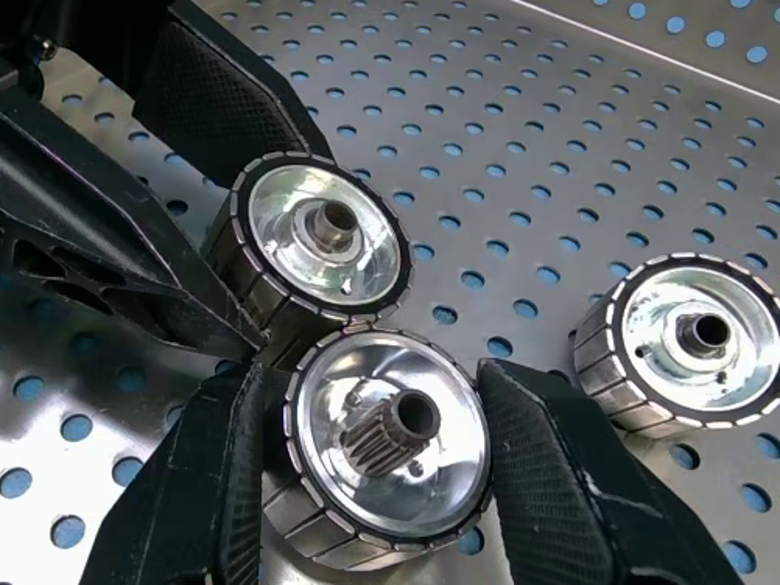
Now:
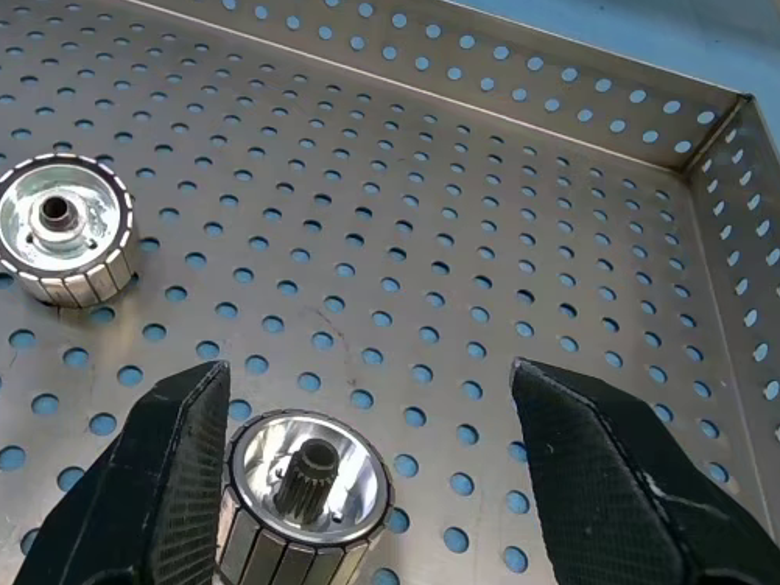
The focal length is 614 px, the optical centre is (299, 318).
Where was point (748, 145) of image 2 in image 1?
out of view
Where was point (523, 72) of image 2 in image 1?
out of view
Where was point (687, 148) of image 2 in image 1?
out of view
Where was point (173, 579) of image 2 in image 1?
on the gripper
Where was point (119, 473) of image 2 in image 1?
on the gripper
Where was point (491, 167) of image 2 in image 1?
out of view
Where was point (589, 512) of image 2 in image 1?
on the gripper
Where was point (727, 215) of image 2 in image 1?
out of view
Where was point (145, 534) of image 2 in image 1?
on the gripper
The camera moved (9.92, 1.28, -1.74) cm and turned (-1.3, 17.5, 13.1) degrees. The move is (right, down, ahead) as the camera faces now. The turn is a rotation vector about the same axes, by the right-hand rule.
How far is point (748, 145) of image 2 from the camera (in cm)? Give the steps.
Match in image 1: out of view, so can't triangulate
Depth by eye ≈ 24.2 cm
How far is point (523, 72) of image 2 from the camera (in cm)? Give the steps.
Match in image 1: out of view, so can't triangulate
Depth by eye ≈ 26.4 cm
